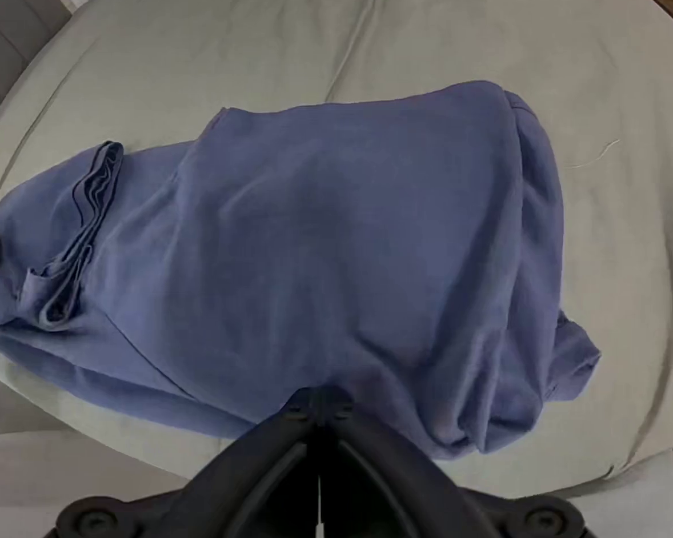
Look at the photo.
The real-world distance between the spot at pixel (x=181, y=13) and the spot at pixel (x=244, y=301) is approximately 16.3 inches.
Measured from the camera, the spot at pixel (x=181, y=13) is 12.0 inches away.
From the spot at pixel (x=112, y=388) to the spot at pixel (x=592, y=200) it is 11.3 inches.
